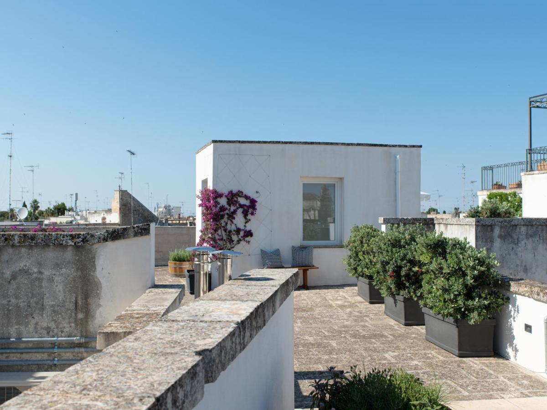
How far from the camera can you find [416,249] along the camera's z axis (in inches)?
260

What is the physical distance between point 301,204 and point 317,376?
691 centimetres

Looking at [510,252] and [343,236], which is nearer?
[510,252]

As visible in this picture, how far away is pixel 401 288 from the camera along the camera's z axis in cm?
704

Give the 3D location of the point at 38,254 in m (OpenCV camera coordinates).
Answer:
(-1.92, 0.40, 3.82)

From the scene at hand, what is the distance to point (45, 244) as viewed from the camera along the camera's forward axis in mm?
3811

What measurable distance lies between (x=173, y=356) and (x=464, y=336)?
16.0ft

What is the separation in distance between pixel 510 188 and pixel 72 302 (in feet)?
63.4

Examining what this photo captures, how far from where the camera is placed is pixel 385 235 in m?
7.69

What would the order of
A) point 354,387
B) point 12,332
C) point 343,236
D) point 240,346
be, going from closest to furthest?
point 240,346 < point 354,387 < point 12,332 < point 343,236

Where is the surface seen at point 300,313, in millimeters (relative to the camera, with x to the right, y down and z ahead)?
(471, 1879, 8109)

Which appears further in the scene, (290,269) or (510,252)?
(510,252)

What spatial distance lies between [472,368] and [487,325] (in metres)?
0.67

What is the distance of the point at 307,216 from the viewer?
11.7 metres

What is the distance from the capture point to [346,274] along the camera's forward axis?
11.5 meters

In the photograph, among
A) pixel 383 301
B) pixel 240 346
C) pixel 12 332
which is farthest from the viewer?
pixel 383 301

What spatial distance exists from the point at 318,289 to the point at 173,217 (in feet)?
118

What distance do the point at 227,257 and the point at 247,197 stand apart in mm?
6402

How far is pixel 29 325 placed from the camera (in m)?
3.78

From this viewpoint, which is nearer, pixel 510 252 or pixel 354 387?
pixel 354 387

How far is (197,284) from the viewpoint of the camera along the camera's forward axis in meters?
4.78

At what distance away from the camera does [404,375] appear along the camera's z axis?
3.38 meters

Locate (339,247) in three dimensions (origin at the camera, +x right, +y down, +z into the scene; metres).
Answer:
(1.63, 1.03, 11.45)
